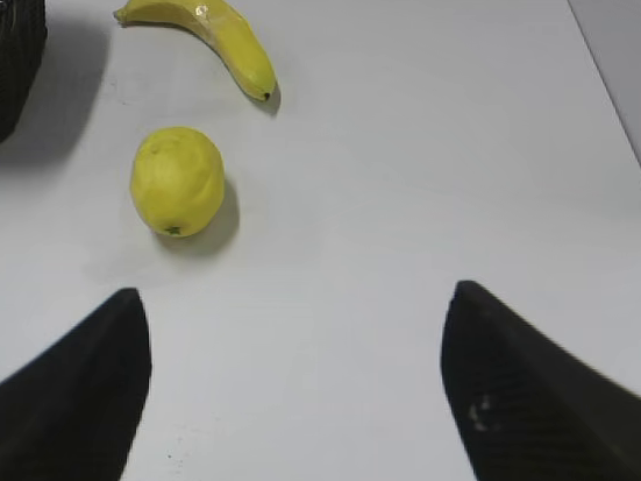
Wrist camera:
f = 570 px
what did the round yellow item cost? The photo doesn't show a price, so I can't tell.
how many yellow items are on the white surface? Two yellow items.
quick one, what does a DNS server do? It translates domain names into IP addresses.
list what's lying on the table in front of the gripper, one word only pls Fruit
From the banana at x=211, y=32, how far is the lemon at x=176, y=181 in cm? 19.3
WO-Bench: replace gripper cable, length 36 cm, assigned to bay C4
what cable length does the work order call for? The work order calls for a 36 cm cable.
